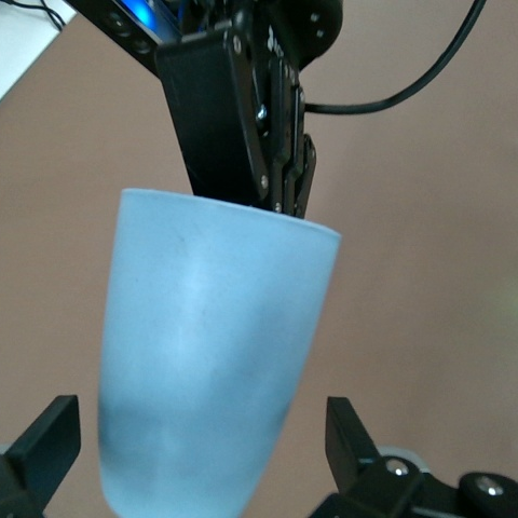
The picture puts the light-blue plastic cup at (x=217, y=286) at a depth of 0.130 meters.
To aim directly at the light-blue plastic cup, the end effector must shift, in its own camera frame, up.
The lateral move that lines the hand up with the light-blue plastic cup is 0.007 meters to the right.
